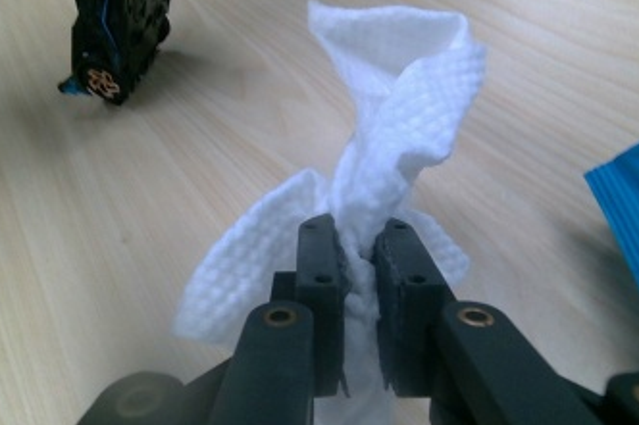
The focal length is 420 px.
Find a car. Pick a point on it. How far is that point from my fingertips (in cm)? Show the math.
Where the fingertips would meet: pixel (348, 248), depth ≈ 11.2 cm
Car: pixel (122, 27), depth ≈ 21.7 cm
Forward = object depth - fingertip depth = 21.7 - 11.2 = 10.5 cm
Right of the fingertips ≈ -10.9 cm
Down from the fingertips ≈ -10.9 cm
Total distance = √(forward² + right² + down²) = √(10.5² + (-10.9)² + (-10.9)²) = 18.7 cm
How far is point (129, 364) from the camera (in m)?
0.157
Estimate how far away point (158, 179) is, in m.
0.206
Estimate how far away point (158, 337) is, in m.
0.161
